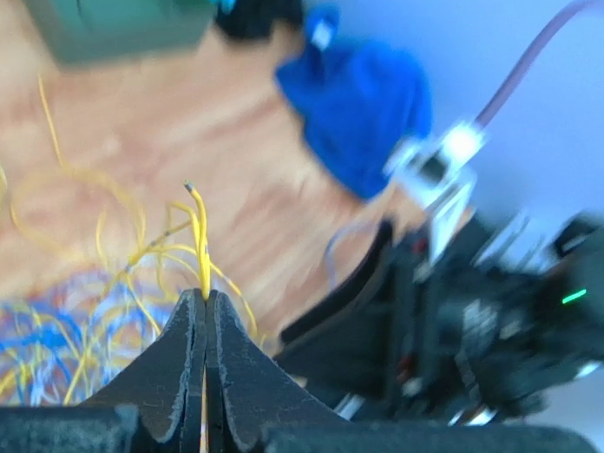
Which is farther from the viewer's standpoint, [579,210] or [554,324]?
[579,210]

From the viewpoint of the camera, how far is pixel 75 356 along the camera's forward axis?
0.415m

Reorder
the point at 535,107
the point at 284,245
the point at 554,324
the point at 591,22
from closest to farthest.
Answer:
1. the point at 554,324
2. the point at 284,245
3. the point at 591,22
4. the point at 535,107

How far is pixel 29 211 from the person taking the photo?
46.0 centimetres

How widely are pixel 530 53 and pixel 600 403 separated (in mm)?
402

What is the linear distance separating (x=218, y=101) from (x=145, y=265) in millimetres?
230

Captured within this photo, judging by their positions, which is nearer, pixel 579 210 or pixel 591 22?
pixel 591 22

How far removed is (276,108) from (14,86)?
0.966ft

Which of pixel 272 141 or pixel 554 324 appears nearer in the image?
pixel 554 324

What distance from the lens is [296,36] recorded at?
0.754 metres

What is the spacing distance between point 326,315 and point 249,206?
210 mm

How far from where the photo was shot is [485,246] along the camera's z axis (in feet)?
2.413

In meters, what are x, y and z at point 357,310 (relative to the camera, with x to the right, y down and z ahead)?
(0.032, 0.051, 0.351)

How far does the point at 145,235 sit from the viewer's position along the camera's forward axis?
50.6 cm

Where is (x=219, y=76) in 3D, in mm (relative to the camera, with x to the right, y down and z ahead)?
(-97, -174, 653)

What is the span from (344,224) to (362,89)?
162 millimetres

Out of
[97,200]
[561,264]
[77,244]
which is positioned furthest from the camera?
[97,200]

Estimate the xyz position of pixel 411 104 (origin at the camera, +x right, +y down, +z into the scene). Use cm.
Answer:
(12.7, -14.6, 70.7)

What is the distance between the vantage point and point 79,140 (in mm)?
519

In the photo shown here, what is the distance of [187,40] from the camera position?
623 mm

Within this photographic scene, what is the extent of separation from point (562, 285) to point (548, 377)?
0.165m

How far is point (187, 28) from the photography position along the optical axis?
60.3 centimetres

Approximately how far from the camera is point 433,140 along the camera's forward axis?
34.0 cm
